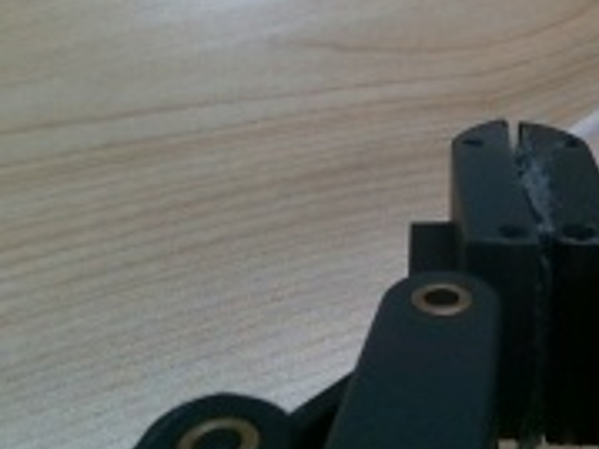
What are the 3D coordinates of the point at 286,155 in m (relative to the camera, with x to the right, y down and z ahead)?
(-0.002, -0.015, 0.156)

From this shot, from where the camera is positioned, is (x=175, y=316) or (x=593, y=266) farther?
(x=175, y=316)

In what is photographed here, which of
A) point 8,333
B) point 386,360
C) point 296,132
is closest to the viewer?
point 386,360

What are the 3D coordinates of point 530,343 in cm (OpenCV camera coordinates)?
(2.7, 1.4, 8.2)

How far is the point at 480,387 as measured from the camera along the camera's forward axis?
0.062m

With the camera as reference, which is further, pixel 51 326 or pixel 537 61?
pixel 537 61

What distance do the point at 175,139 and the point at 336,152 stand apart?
0.109 feet

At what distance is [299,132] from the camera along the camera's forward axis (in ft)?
0.521

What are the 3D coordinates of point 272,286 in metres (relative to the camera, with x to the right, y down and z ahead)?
(-0.004, 0.011, 0.141)

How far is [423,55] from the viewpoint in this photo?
17.2cm

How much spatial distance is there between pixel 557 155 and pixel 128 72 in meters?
0.099

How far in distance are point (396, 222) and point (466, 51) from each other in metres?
0.054

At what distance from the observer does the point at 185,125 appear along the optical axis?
15.8 cm

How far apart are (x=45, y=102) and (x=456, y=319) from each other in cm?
11.6

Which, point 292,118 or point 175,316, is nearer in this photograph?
point 175,316

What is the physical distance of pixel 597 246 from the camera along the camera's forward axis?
0.079 m

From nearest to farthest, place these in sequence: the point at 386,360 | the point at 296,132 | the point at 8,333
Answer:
1. the point at 386,360
2. the point at 8,333
3. the point at 296,132

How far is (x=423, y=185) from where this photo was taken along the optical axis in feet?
0.505

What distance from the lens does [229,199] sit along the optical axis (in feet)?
0.493

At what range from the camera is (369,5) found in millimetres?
179

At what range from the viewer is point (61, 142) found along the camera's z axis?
0.506 ft

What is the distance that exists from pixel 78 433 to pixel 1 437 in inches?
0.44
